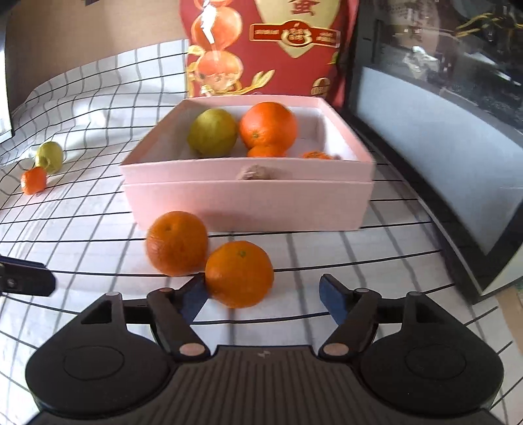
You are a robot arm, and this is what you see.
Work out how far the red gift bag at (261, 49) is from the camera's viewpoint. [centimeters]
26.8

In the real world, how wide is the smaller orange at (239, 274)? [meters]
0.037

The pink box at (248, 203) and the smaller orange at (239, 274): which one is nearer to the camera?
smaller orange

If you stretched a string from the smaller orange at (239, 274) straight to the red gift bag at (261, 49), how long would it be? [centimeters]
29.4

